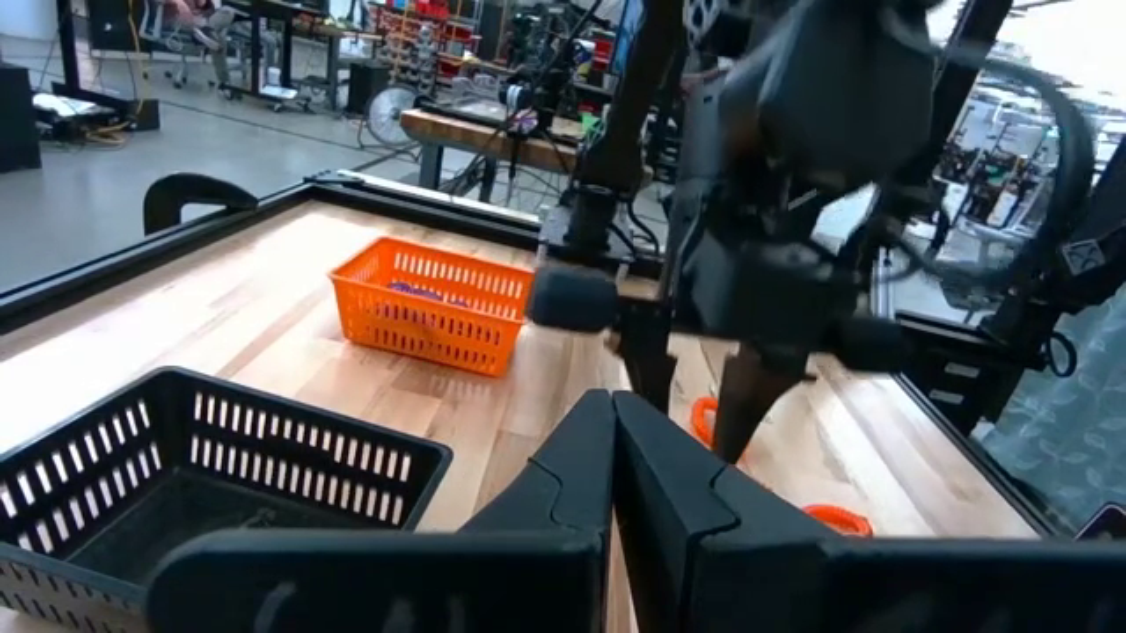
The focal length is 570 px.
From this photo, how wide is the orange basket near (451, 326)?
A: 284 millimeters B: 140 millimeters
B
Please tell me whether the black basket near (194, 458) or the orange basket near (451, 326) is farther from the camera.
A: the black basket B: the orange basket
B
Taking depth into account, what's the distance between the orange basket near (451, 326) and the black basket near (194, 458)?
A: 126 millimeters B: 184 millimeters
B
